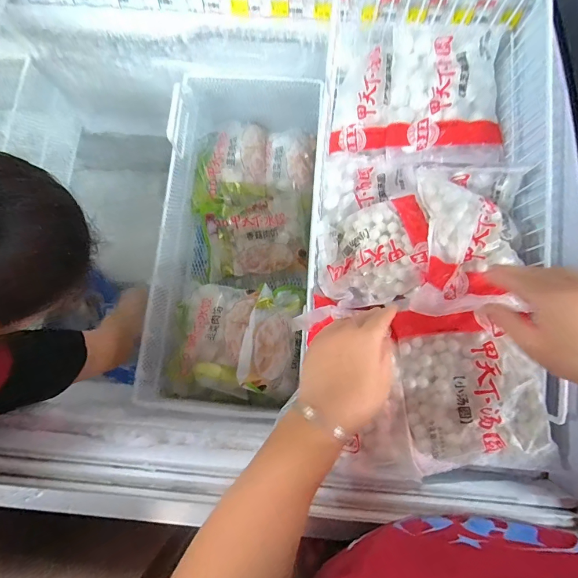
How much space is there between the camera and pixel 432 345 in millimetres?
424

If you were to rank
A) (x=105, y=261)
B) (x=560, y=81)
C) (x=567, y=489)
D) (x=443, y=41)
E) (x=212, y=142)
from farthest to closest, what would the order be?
(x=105, y=261) → (x=212, y=142) → (x=443, y=41) → (x=560, y=81) → (x=567, y=489)

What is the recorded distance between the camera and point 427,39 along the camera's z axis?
1.834 feet

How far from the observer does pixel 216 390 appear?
633 mm

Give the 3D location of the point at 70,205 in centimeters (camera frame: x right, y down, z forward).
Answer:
(-23.4, -8.9, 38.2)

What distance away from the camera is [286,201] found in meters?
0.752

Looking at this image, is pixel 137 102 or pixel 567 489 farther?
pixel 137 102

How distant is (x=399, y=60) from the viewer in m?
0.570

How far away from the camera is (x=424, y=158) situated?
560 mm

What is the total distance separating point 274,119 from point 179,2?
0.272 meters

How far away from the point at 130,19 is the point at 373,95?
17.69 inches

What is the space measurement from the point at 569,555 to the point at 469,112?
56.7 cm

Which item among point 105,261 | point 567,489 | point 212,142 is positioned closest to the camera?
point 567,489

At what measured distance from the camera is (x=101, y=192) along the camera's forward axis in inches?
39.43

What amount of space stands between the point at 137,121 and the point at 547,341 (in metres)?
0.931

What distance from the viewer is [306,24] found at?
611mm

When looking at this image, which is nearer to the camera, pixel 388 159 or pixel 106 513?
pixel 106 513

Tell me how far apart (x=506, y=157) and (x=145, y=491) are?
0.668 meters

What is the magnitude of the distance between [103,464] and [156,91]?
75.3 cm

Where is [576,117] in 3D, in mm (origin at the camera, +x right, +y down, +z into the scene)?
(369, -220, 456)

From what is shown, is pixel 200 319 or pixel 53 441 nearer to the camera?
pixel 53 441

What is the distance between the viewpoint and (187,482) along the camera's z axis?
40.4 centimetres

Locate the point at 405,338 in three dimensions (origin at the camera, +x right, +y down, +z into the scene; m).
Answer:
(0.141, 0.060, 0.431)
